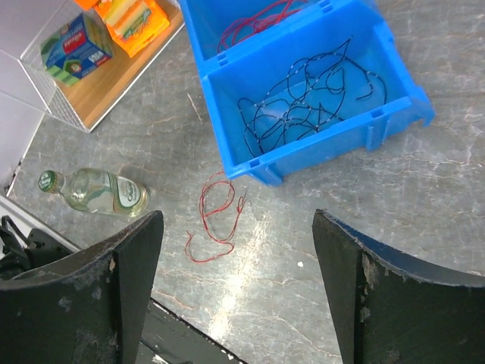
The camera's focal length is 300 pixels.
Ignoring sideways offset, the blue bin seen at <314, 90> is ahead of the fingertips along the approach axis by 12 inches.
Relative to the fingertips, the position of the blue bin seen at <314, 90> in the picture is higher.
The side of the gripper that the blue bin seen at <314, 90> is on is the right.
